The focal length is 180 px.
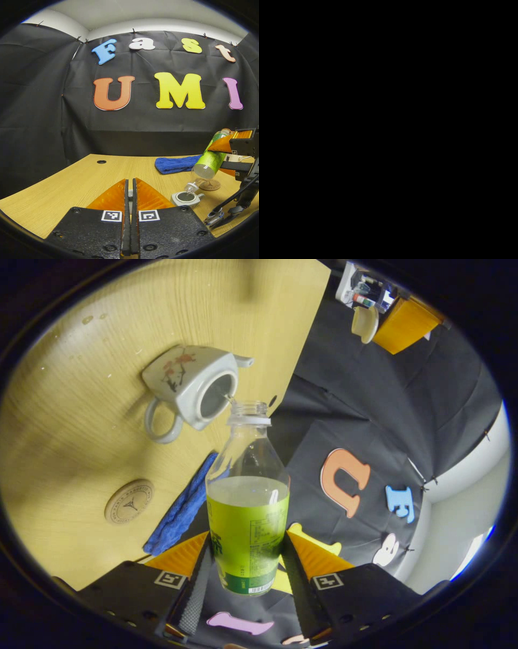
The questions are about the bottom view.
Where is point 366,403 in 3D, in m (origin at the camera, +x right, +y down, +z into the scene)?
(0.656, -0.352, 0.865)

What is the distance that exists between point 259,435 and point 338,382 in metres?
0.96

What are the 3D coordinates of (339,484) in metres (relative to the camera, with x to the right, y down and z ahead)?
(0.399, 0.167, 0.774)

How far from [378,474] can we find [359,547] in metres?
0.51

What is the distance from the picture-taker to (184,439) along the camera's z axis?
0.855 feet

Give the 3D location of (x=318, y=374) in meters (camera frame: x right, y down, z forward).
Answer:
(0.350, -0.522, 0.874)

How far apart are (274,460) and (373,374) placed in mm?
878

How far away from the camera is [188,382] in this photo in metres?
0.09

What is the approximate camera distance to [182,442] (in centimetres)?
26.0

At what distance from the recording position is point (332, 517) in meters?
0.69

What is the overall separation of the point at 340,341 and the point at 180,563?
3.253 ft

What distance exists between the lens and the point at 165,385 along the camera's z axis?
96mm

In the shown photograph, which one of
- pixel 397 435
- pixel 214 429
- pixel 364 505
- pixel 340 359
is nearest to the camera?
pixel 214 429

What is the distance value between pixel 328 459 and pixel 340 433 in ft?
0.76

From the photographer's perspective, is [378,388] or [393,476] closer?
[378,388]

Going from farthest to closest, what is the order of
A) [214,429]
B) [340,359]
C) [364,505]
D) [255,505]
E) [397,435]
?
[397,435] > [364,505] > [340,359] > [214,429] > [255,505]

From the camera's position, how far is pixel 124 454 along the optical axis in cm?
14.4

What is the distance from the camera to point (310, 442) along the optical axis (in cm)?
81.7

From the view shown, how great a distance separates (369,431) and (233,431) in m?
1.19

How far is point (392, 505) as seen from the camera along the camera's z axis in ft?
2.75

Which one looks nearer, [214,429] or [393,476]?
[214,429]

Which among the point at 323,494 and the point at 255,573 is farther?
the point at 323,494

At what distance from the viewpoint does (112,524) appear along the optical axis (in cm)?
16.4
